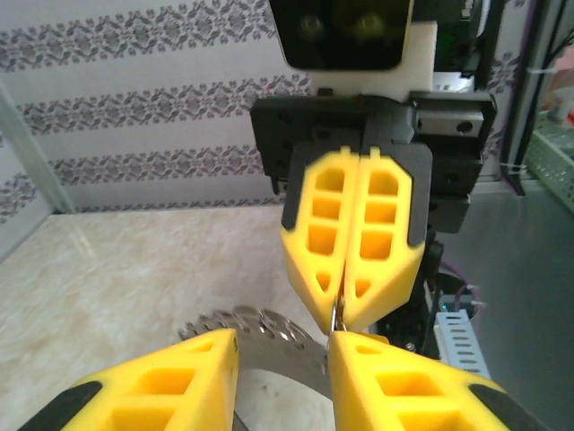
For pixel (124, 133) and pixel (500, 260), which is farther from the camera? Pixel (124, 133).
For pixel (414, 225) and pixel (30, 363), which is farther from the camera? Pixel (30, 363).
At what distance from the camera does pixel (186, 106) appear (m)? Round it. 0.70 meters.
